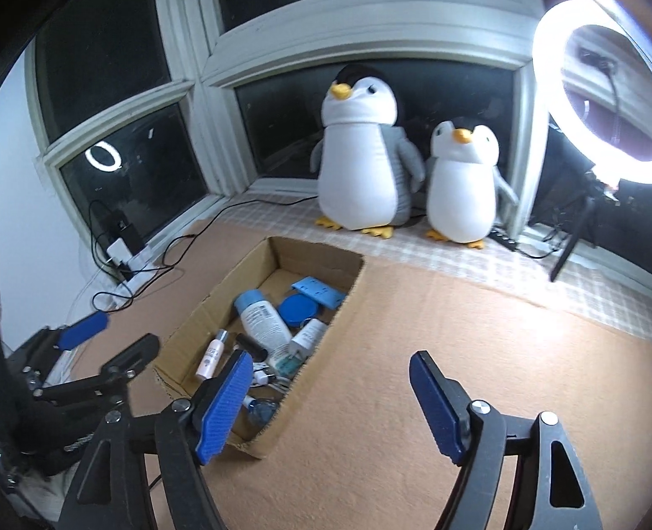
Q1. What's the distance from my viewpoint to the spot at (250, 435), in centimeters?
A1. Somewhere near 22.6 cm.

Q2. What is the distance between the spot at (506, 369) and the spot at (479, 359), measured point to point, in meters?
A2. It's about 0.039 m.

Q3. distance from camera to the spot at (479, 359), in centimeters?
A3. It's roughly 25.3 cm from the lens.

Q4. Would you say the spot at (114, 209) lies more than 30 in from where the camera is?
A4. No

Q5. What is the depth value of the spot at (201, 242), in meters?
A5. Maybe 0.549 m.

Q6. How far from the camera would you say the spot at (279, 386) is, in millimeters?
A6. Close to 260 mm.

